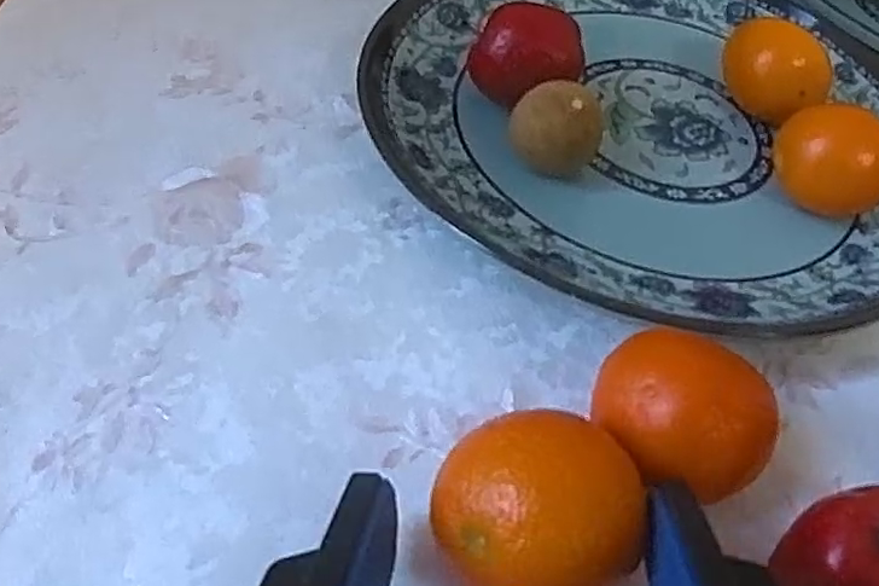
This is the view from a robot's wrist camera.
Query: Under the rule 'ignore the red fruit at 856,564 unless it is the farther of it and the small brown fruit at 554,122 from the lens', is the red fruit at 856,564 ignored?
Result: Yes.
Query: Suppose the picture is shown in a mirror. Does the large blue floral plate at 681,231 then appear on the right?
Result: No.
Query: On a mirror-reversed display of this view, which side of the small brown fruit at 554,122 would the red fruit at 856,564 show up on, left or right?
Result: Left.
Query: Does the left side of the frame lie nearer to the red fruit at 856,564 than the right side does?
Result: No.
Query: If someone wrongly assumed the small brown fruit at 554,122 and the red fruit at 856,564 were equally far from the camera, would they underestimate or overestimate how big the small brown fruit at 554,122 is compared with the red fruit at 856,564?
Result: Underestimate.
